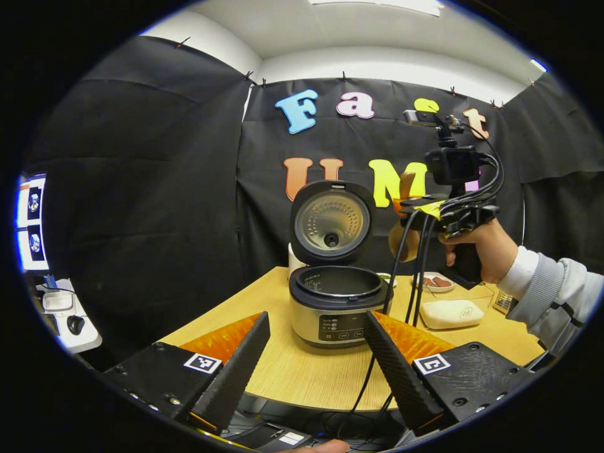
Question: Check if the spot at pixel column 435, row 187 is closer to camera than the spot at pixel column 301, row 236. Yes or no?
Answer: No.

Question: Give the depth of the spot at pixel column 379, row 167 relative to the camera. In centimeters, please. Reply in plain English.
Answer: In this image, the depth of the spot at pixel column 379, row 167 is roughly 100.8 cm.

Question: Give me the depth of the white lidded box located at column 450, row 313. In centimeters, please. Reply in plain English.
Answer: The depth of the white lidded box located at column 450, row 313 is 36.6 cm.

